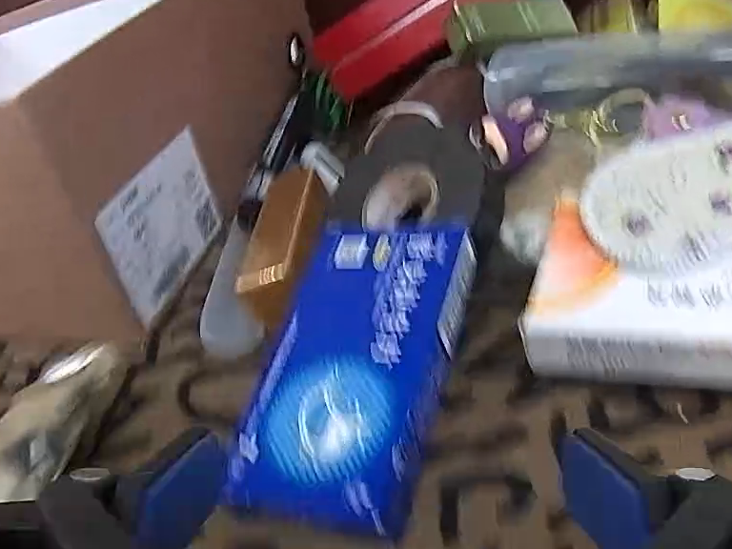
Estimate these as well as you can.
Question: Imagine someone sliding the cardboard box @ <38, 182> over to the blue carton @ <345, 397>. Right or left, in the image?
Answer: right

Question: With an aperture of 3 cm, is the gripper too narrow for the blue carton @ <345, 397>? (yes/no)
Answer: yes

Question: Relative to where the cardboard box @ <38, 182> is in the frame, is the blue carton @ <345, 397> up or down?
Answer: down

